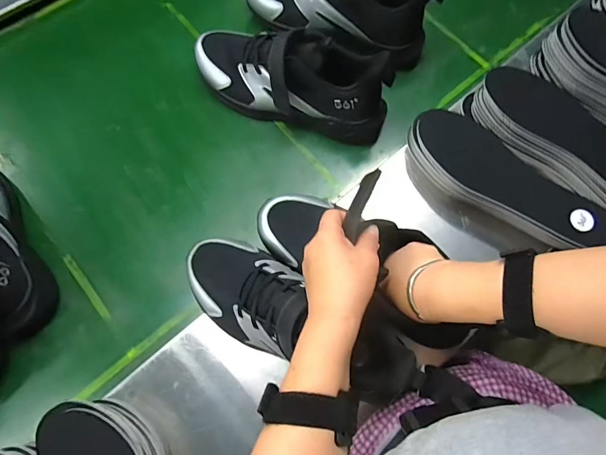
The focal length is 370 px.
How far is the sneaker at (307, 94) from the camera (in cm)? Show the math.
Edges: (194, 49), (385, 102)
Actual size across the line of sight ~ 27.3 cm
Size in the image = sqrt((385 - 194)**2 + (102 - 49)**2) = 198 px
Depth = focal length * actual size / size in the image = 370 * 27.3 / 198 = 51.0 cm
